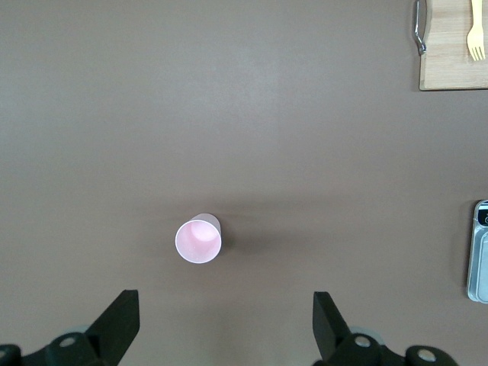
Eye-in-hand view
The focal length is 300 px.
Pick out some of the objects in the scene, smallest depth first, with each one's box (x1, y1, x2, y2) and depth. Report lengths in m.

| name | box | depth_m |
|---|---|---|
| wooden tray | [419, 0, 488, 90] | 0.513 |
| white cup | [175, 214, 222, 264] | 0.567 |

